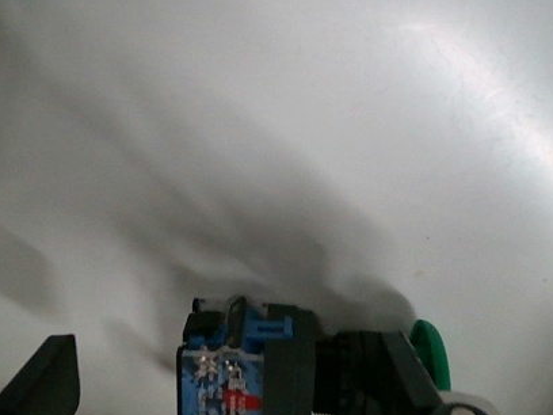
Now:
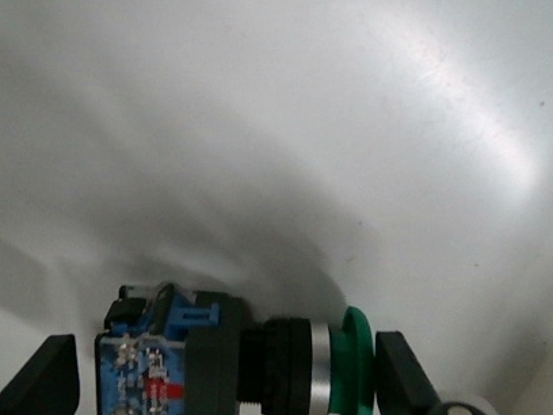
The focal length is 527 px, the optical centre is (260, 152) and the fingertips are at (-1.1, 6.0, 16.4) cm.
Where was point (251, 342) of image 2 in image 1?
[327, 355]
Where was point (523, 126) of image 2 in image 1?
out of view
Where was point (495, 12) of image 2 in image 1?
out of view
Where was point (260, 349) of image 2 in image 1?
[336, 361]
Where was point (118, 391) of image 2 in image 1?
[198, 402]
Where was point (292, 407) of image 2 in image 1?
out of view
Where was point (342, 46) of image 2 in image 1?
[410, 65]
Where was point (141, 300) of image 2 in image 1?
[216, 313]
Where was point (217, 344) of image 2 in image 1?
[294, 357]
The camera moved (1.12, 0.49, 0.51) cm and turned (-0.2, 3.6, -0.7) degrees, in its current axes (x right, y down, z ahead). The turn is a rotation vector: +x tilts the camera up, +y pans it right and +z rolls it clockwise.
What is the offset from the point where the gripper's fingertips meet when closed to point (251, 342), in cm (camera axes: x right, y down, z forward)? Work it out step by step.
Match in image 1: (327, 355)
Lens distortion: small
Corrected for the turn = (327, 355) rotated by (0.2, -3.6, 0.7) degrees = (291, 352)
Shift in x = 291 - 251 = 40 px
Pixels from centre = 291 - 260 = 31 px
Depth = (focal length * move right - pixels from centre * move ahead) / shift = (527 * 1.12 - 31 * 0.51) / 40 = (590.24 - 15.81) / 40 = 574.43 / 40 = 14.4 cm
Right of the camera = (x - centre x) * depth / focal length = (251 - 260) * 14.4 / 527 = -0.2 cm
Down from the camera = (y - centre y) * depth / focal length = (342 - 152) * 14.4 / 527 = 5.2 cm
From the fingertips = (right, down, depth) - fingertips = (-0.2, 5.2, 14.4) - (-1.1, 6.0, 16.4) = (0.9, -0.8, -2.0) cm
Would closing now pinch that exact spot? maybe
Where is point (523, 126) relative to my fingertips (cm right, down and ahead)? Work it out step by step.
Match in image 1: out of view, so can't triangulate
Estimated depth ~ 15.6 cm
Right of the camera = (x - centre x) * depth / focal length = (523 - 260) * 15.6 / 527 = 7.8 cm
Down from the camera = (y - centre y) * depth / focal length = (126 - 152) * 15.6 / 527 = -0.8 cm
From the fingertips = (right, down, depth) - fingertips = (7.8, -0.8, 15.6) - (-1.1, 6.0, 16.4) = (8.9, -6.8, -0.8) cm
Would closing now pinch that exact spot? no
